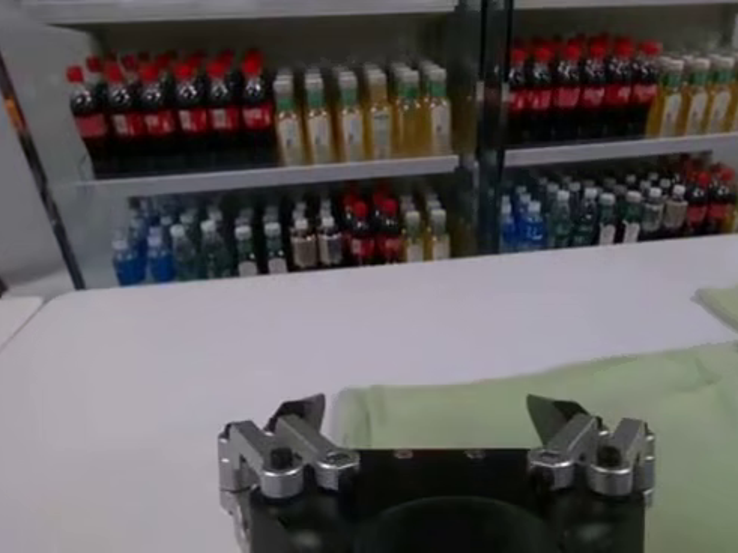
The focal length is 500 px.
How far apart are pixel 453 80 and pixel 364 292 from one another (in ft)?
2.87

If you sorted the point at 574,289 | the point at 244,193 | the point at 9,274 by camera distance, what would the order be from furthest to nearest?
the point at 9,274
the point at 244,193
the point at 574,289

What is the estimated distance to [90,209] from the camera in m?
1.23

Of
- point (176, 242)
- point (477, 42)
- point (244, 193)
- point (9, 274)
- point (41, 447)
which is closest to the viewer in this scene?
point (41, 447)

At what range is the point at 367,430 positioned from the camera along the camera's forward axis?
34.4cm

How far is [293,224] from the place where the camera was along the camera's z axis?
131.7 cm

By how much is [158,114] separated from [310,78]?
350mm

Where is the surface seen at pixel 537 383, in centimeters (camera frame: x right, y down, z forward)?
(13.0, 8.3, 37.3)

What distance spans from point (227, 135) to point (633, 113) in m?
1.04

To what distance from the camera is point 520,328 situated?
43.7 cm

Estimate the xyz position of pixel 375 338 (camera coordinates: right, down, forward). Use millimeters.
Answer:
(6, 55, 436)

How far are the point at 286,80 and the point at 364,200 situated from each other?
14.01 inches

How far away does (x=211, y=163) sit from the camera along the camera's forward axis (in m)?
1.21

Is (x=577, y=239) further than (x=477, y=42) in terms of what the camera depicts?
Yes

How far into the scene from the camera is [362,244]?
1.31 meters

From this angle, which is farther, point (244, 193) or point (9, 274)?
point (9, 274)

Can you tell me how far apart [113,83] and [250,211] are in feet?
1.41

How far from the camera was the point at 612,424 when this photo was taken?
33.1cm

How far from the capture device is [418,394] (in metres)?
0.37

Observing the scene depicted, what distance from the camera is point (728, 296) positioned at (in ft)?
1.50

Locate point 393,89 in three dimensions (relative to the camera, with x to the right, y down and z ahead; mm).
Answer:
(61, -457, 1219)

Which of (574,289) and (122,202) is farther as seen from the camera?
(122,202)

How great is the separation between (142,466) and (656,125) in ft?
4.69
